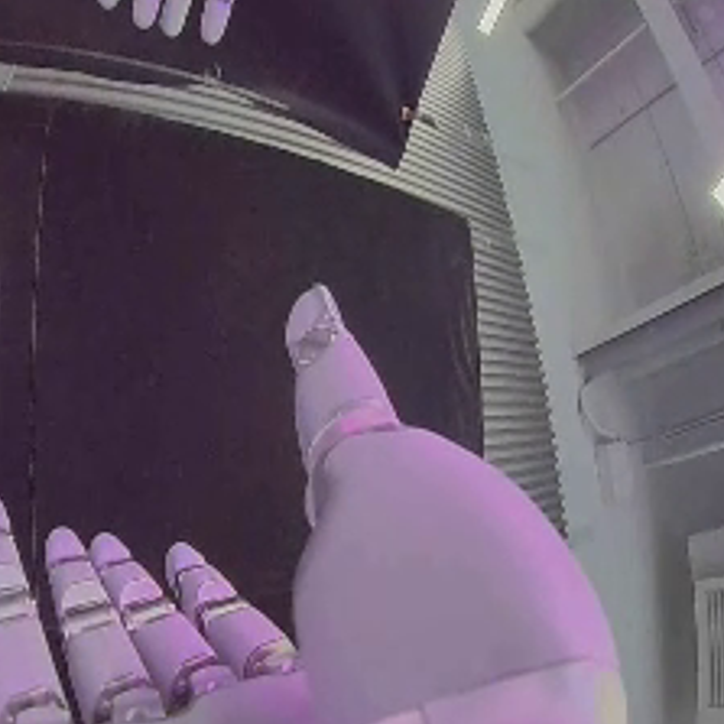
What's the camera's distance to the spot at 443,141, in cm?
I'd say 158.1 centimeters.
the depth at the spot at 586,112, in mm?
2489 millimeters or so.
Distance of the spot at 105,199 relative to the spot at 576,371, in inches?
My estimate is 69.0 inches.
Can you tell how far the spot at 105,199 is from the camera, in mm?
Maybe 745 millimeters.
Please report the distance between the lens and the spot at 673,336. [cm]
156.4 centimeters or so.
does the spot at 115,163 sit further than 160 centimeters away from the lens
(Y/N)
N
